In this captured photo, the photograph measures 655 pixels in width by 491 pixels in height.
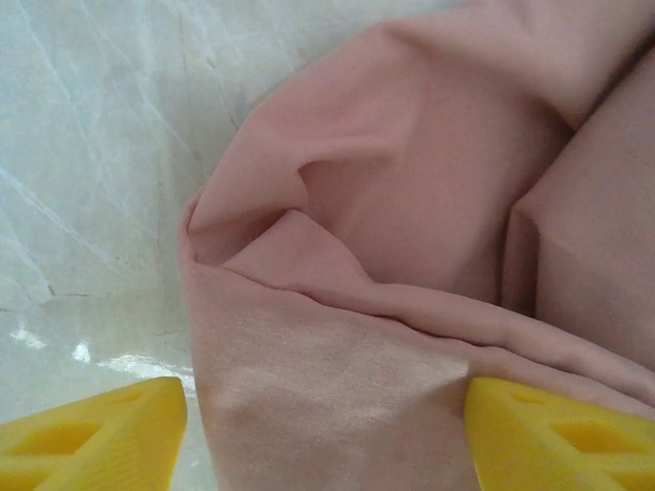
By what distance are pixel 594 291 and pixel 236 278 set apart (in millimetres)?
87

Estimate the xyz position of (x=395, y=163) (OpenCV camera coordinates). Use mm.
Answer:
(21, -23, 112)

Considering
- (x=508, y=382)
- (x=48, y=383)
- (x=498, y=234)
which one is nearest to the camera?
(x=508, y=382)

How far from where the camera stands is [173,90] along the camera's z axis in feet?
0.315

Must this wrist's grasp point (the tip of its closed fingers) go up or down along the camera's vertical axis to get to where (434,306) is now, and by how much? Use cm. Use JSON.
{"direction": "up", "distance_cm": 2.3}

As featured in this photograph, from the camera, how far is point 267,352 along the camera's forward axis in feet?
0.268

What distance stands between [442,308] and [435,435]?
2.9 cm

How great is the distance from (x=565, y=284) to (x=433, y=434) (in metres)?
0.054

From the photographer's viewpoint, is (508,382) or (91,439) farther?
(508,382)

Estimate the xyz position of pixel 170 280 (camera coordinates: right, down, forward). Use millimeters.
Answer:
(-41, 9, 108)

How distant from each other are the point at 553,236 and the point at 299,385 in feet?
0.252

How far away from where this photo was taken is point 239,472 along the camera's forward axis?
3.59 inches

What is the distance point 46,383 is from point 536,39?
0.161 metres

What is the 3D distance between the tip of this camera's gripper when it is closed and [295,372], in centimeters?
1.5

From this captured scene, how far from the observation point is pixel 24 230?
0.310ft

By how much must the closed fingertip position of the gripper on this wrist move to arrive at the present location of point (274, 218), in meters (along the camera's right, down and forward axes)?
(-0.012, -0.042, 0.002)

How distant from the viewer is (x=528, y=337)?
0.270ft

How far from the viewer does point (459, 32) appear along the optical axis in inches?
4.07

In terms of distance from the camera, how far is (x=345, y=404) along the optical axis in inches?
3.29

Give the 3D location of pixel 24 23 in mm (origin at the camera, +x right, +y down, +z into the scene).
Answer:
(-63, -47, 84)

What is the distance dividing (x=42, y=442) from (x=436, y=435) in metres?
0.076

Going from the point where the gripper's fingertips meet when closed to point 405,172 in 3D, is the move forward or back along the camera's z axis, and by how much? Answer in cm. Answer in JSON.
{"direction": "forward", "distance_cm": 2.3}

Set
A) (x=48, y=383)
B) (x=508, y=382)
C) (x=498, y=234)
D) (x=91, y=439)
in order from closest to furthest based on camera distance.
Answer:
(x=91, y=439) → (x=508, y=382) → (x=48, y=383) → (x=498, y=234)

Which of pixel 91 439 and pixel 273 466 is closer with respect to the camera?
pixel 91 439

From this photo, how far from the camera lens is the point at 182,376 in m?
0.117

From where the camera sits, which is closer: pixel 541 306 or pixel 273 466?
pixel 273 466

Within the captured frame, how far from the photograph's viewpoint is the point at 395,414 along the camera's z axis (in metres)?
0.085
